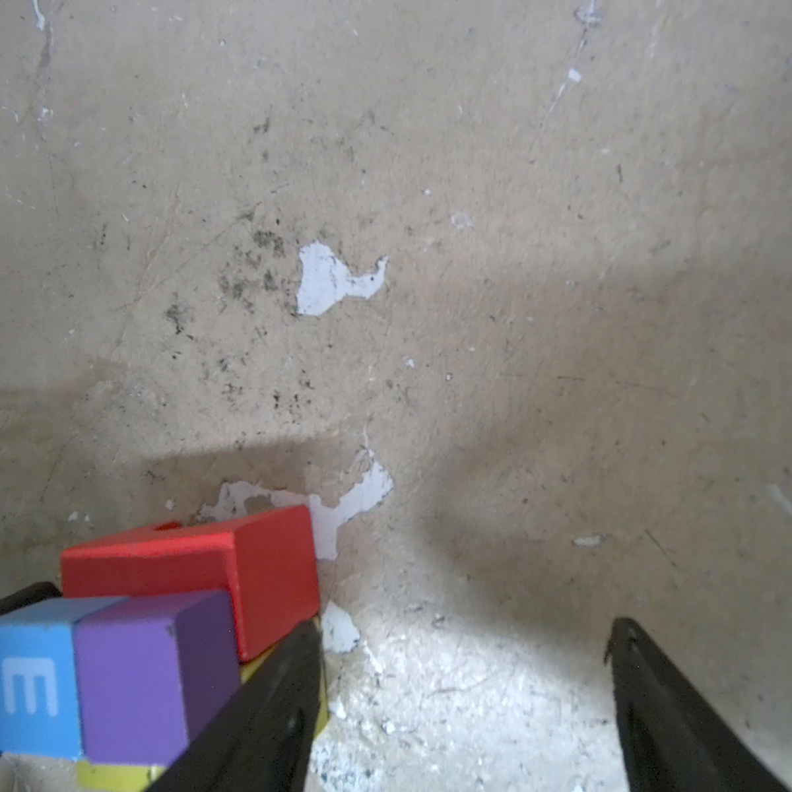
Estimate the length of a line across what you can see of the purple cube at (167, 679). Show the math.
Actual size ≈ 3.6 cm
Edge pixels: (78, 687), (239, 673)
Apparent size = √((239 - 78)² + (687 - 673)²) = 162 px
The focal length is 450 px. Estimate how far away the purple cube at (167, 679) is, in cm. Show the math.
Depth = focal length · actual size / apparent size = 450 · 3.6 / 162 = 10.0 cm
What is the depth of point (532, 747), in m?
0.115
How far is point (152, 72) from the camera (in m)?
0.157
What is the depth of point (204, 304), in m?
0.148
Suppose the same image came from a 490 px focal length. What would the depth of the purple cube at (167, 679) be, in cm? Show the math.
Depth = focal length · actual size / apparent size = 490 · 3.6 / 162 = 10.9 cm
